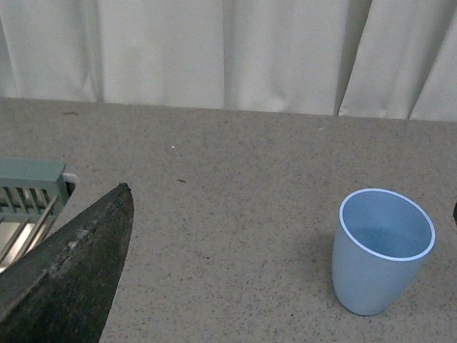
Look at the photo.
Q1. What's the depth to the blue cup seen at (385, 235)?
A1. approximately 37.1 centimetres

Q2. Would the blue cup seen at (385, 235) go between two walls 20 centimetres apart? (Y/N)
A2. Y

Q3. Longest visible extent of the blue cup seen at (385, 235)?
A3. approximately 11.4 centimetres

